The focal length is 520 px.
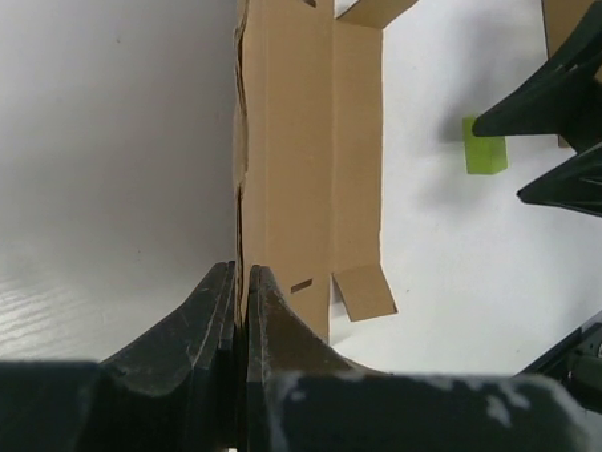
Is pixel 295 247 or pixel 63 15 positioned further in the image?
pixel 295 247

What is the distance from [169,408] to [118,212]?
0.794ft

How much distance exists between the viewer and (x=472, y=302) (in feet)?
1.629

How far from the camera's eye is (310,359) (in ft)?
0.268

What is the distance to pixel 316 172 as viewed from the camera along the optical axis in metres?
0.345

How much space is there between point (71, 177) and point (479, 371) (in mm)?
424

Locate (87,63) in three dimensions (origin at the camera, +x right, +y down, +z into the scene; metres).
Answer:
(-0.107, -0.081, 0.251)

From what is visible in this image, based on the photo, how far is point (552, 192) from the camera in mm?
350

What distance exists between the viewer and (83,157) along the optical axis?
254 mm

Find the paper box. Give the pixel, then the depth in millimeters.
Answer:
(291, 130), 326 millimeters

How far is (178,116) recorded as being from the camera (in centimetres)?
28.6

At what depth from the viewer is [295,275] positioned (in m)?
0.341

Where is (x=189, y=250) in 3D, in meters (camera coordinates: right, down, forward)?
(-0.065, 0.014, 0.298)

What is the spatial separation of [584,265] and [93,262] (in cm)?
59.0

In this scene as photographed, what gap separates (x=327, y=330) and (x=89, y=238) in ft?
0.595

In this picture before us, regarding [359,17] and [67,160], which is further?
[359,17]

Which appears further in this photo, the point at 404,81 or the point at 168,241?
the point at 404,81

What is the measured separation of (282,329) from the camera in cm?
9.5
